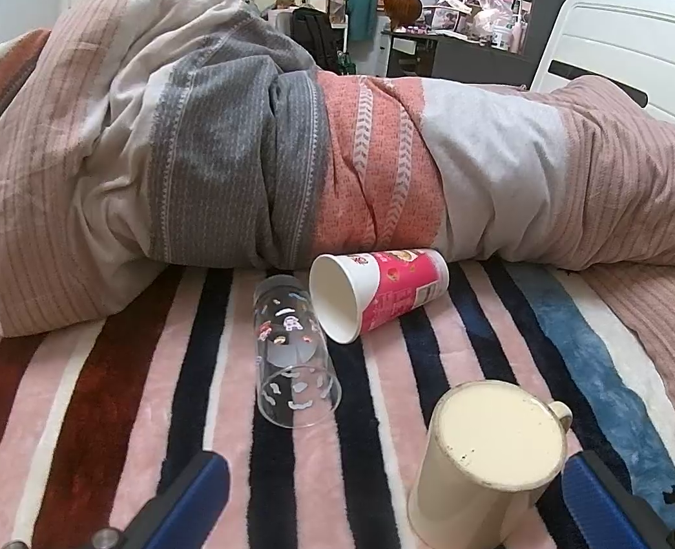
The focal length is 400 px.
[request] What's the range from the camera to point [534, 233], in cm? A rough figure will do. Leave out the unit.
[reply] 39
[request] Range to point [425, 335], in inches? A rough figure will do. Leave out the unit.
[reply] 15
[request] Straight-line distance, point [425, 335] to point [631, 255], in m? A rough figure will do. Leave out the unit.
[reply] 0.27
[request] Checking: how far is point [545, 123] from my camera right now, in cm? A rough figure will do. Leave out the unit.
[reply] 35
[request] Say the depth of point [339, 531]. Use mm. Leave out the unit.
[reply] 216
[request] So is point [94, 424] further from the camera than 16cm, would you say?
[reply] yes
